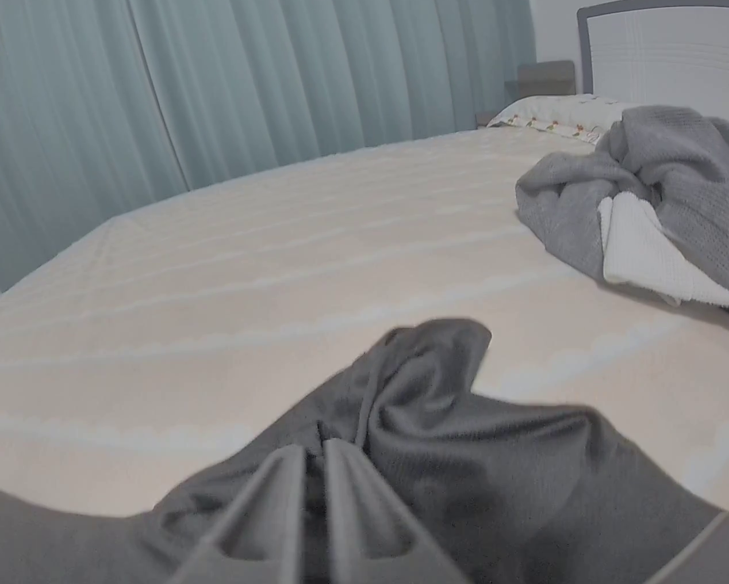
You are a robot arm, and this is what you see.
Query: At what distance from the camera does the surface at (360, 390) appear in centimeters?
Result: 11.8
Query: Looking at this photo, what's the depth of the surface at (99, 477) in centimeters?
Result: 9.9
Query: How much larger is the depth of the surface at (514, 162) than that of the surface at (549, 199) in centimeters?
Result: 24.1
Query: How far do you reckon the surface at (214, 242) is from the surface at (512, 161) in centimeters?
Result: 51.0
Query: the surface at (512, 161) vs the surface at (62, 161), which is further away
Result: surface at (62, 161)
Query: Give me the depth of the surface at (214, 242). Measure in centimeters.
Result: 36.5
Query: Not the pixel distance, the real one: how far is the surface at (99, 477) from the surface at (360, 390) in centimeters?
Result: 14.3
